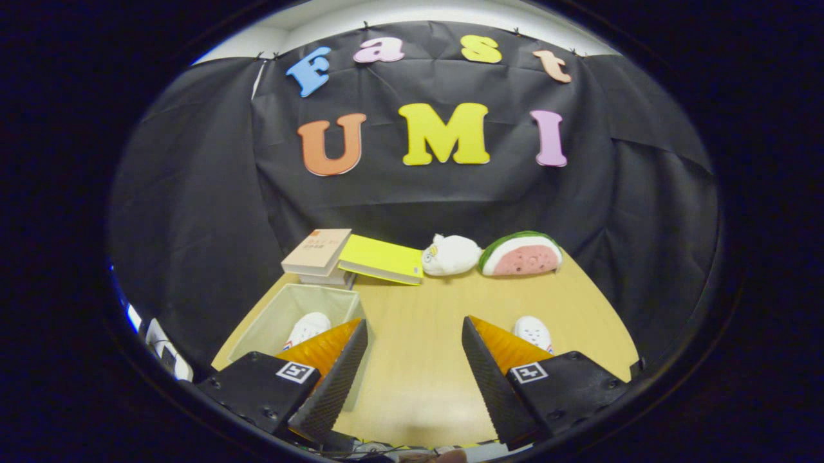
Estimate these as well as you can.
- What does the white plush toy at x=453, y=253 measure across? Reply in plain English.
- Around 18.9 cm, I'd say.
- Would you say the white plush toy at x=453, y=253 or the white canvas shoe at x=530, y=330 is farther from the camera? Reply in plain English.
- The white plush toy, it's more distant.
